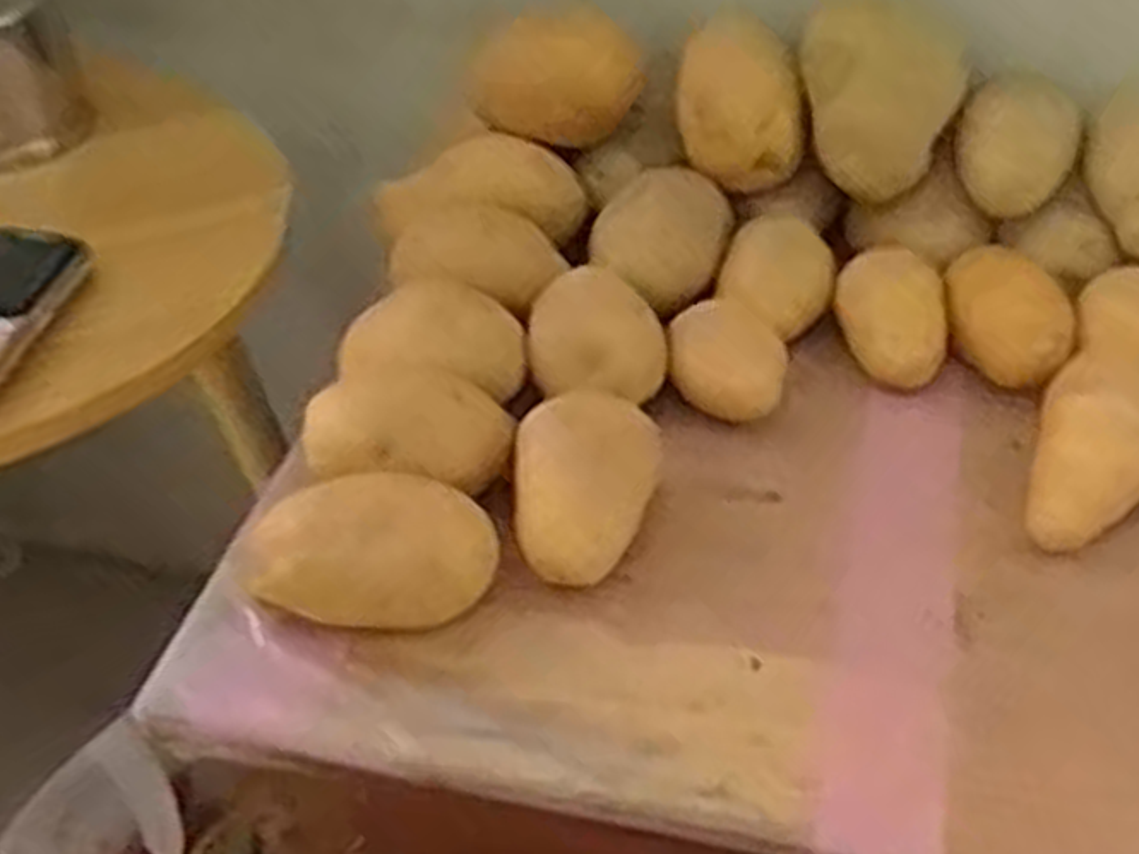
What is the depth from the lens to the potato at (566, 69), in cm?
69.2
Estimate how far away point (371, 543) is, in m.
0.48
